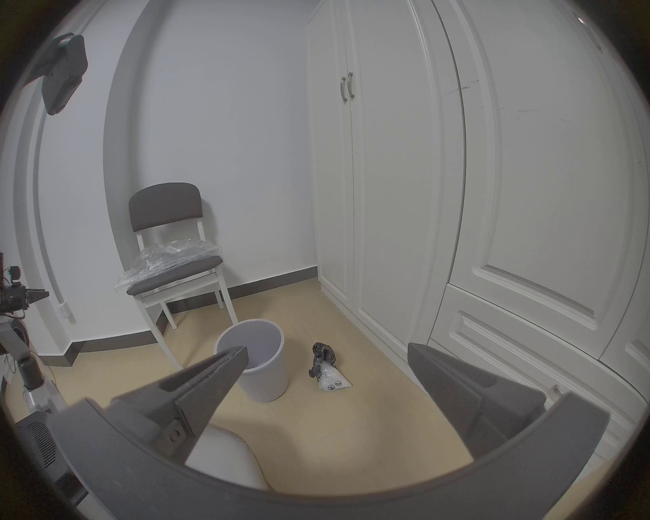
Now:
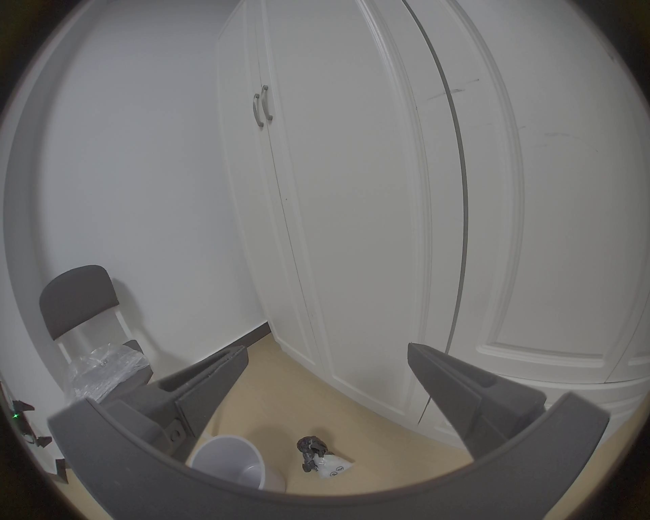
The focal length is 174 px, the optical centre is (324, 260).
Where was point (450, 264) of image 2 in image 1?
[454, 196]
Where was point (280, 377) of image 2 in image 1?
[314, 309]
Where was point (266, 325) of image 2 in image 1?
[315, 268]
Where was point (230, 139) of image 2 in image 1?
[317, 108]
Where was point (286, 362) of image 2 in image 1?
[323, 300]
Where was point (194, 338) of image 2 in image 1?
[253, 261]
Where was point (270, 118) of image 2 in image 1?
[352, 96]
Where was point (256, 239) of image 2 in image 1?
[326, 186]
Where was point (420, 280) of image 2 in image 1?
[435, 209]
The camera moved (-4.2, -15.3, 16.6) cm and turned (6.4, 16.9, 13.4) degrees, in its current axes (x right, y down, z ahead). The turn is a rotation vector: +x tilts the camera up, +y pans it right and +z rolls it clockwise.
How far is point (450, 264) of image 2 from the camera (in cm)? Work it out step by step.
Same point in image 1: (454, 196)
Lens distortion: too large to triangulate
Depth by eye ≈ 22.0 cm
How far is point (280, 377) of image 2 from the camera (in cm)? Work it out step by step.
Same point in image 1: (314, 309)
Lens distortion: too large to triangulate
Depth by eye ≈ 76.7 cm
